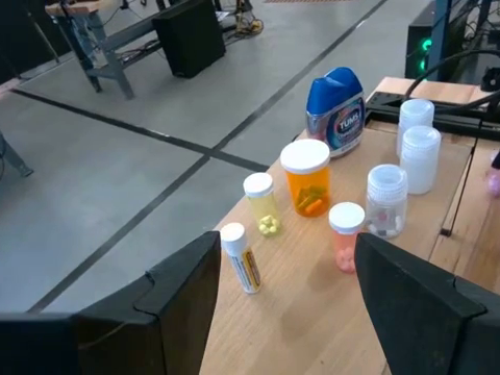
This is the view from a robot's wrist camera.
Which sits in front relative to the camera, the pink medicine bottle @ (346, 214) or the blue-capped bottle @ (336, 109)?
the pink medicine bottle
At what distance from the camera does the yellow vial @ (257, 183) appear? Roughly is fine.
about 30 cm
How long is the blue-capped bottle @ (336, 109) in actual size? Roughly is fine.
about 10 cm
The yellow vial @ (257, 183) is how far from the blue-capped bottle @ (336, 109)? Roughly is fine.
about 13 cm
